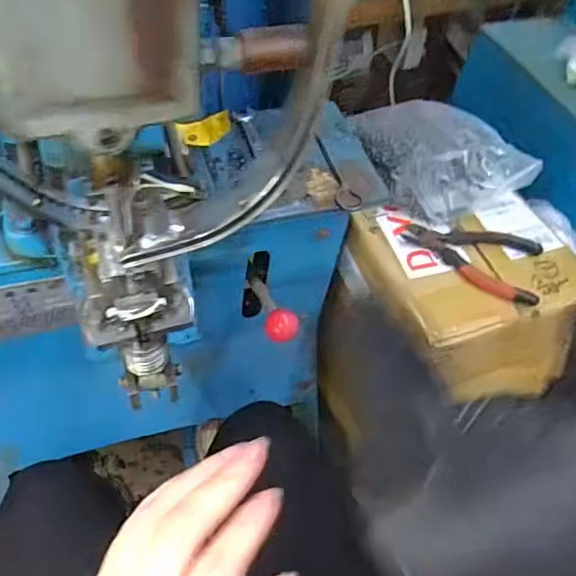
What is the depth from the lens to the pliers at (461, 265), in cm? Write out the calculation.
Edge pixels: (401, 234), (539, 302)
Actual span parallel to the image plane ~ 17.3 cm
Span in the image = sqrt((539 - 401)**2 + (302 - 234)**2) = 154 px
Focal length ~ 540 px
Distance = focal length * actual span / span in the image = 540 * 17.3 / 154 = 60.7 cm
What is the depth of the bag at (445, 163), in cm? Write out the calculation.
Edge pixels: (370, 159), (542, 161)
Actual span parallel to the image plane ~ 21.1 cm
Span in the image = sqrt((542 - 370)**2 + (161 - 159)**2) = 172 px
Distance = focal length * actual span / span in the image = 540 * 21.1 / 172 = 66.2 cm
